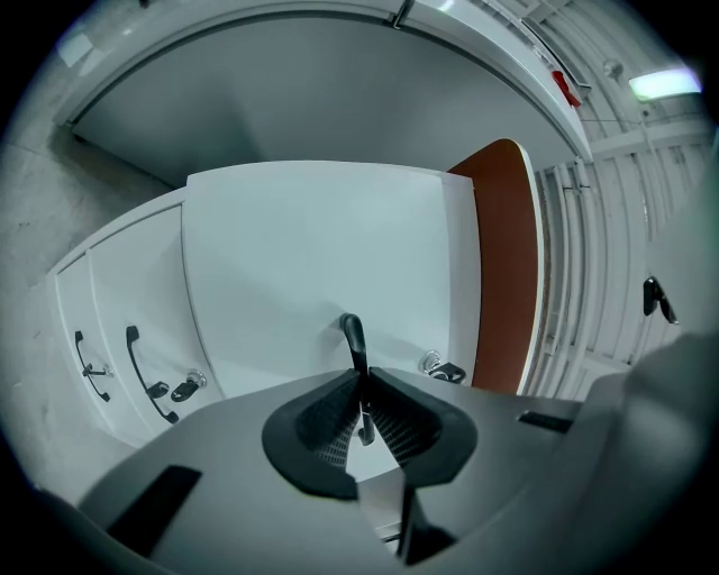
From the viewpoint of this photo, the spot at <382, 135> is 39.8 centimetres away.
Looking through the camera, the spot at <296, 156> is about 47.7 centimetres away.
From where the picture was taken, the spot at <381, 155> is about 50.9 centimetres away.
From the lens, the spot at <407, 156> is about 50.8 centimetres away.
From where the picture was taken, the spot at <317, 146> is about 43.8 centimetres away.
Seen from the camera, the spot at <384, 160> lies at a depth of 53.8 centimetres.
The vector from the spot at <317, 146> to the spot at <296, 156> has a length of 9.3 centimetres.
